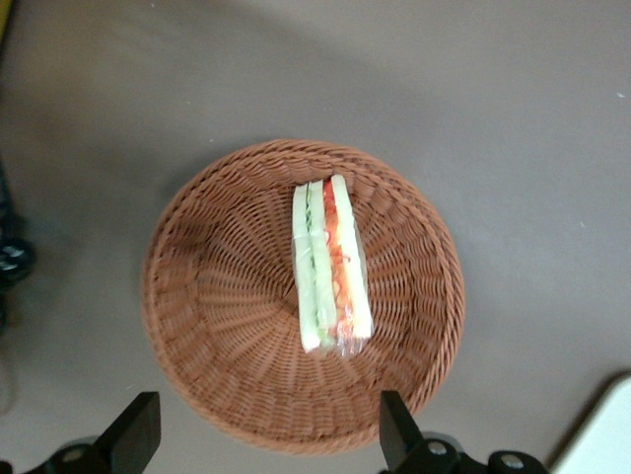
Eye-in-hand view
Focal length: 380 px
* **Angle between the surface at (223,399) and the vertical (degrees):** 36
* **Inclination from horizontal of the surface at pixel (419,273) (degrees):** 63
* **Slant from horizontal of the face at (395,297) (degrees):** 15
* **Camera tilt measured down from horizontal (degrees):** 80
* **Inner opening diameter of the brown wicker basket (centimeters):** 27.2
